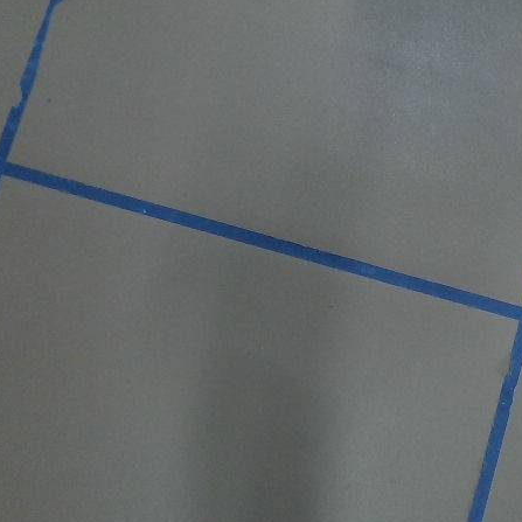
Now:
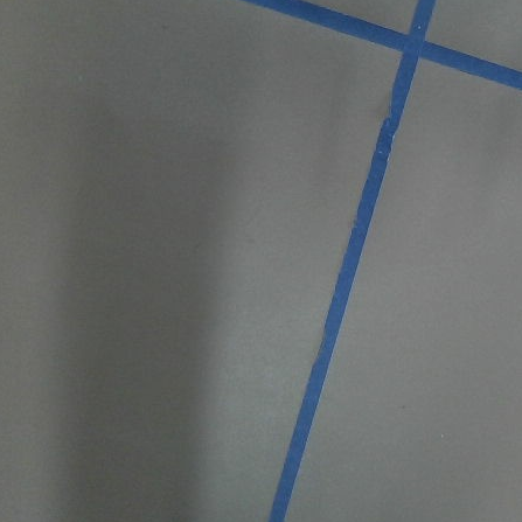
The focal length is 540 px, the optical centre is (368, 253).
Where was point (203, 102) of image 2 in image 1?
[358, 364]
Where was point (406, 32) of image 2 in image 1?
out of view
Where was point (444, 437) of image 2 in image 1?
out of view
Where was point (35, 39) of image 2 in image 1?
[231, 318]
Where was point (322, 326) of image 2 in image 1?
out of view
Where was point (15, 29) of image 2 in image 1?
[216, 311]
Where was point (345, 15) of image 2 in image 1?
[472, 294]
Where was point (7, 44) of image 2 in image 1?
[209, 323]
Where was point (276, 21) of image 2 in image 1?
[417, 300]
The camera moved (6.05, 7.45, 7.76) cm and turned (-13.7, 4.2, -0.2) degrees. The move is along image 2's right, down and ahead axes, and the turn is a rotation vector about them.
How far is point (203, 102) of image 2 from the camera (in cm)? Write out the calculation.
In image 1: (358, 364)
Lens distortion: small
With the camera's turn undone = (358, 364) rotated by (13.7, -4.2, 0.2) degrees = (319, 233)
Shift in y = 233 − 102 = 131 px
Pixels from centre = 233 − 253 = -20 px
Depth = (focal length × move down − pixels from centre × move ahead) / shift = (540 × 7.45 − (-20) × 7.76) / 131 = (4023 − (-155.2)) / 131 = 4178.2 / 131 = 31.9 cm
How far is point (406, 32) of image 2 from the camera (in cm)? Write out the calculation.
In image 1: out of view, so can't triangulate
Depth ≈ 32.2 cm
